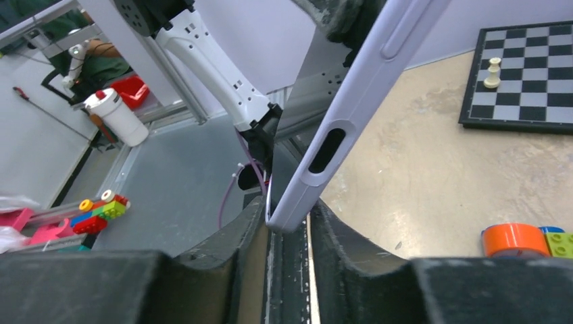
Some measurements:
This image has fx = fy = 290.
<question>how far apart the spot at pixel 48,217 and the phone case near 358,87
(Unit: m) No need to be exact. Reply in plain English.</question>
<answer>The Euclidean distance from the spot at pixel 48,217 to the phone case near 358,87 measures 0.97 m.</answer>
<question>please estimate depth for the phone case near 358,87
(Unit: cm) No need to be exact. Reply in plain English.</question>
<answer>The estimated depth of the phone case near 358,87 from the camera is 8 cm.</answer>
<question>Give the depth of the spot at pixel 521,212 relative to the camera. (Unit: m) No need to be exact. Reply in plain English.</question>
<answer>The z-distance from the camera to the spot at pixel 521,212 is 0.41 m.</answer>
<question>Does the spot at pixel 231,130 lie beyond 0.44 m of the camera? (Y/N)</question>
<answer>Y.</answer>
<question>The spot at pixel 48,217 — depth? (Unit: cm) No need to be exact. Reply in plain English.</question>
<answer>The spot at pixel 48,217 sits 77 cm from the camera.</answer>
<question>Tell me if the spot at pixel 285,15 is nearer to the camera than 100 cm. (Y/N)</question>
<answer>Y.</answer>
